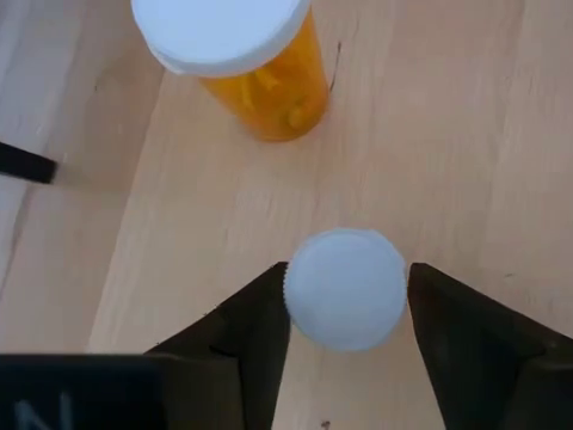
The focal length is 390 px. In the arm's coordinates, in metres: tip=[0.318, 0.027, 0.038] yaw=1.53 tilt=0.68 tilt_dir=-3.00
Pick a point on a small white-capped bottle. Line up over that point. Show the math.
Small white-capped bottle: at (346, 288)
Spot straight below the gripper: (350, 286)
Offset right in the image ≈ 0.001 m
Offset up in the image ≈ -0.005 m
Image right, in the arm's axes = (cos(yaw), sin(yaw)) = (cos(1.53), sin(1.53)) = (0.041, 0.999)
Image up, in the arm's axes = (-sin(yaw), cos(yaw)) = (-0.999, 0.041)
Move = offset right × image right + offset up × image up = 0.001 × (0.041, 0.999) + (-0.005) × (-0.999, 0.041) = (0.005, 0.001) m
New position = tip + move = (0.318, 0.027) + (0.005, 0.001) = (0.323, 0.028) m
Distance to move = √(0.005² + 0.001²) = 0.005 m
Lined up before the move (within 0.02 m)? 0.005 < 0.02, so yes
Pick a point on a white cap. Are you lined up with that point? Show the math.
White cap: at (301, 298)
Spot straight below the gripper: (350, 286)
Offset right in the image ≈ -0.009 m
Offset up in the image ≈ -0.006 m
Image right, in the arm's axes = (cos(yaw), sin(yaw)) = (cos(1.53), sin(1.53)) = (0.041, 0.999)
Image up, in the arm's axes = (-sin(yaw), cos(yaw)) = (-0.999, 0.041)
Move = offset right × image right + offset up × image up = -0.009 × (0.041, 0.999) + (-0.006) × (-0.999, 0.041) = (0.006, -0.009) m
New position = tip + move = (0.318, 0.027) + (0.006, -0.009) = (0.324, 0.018) m
Distance to move = √(0.006² + (-0.009)²) = 0.011 m
Lined up (within 0.02 m)? 0.011 < 0.02, so yes
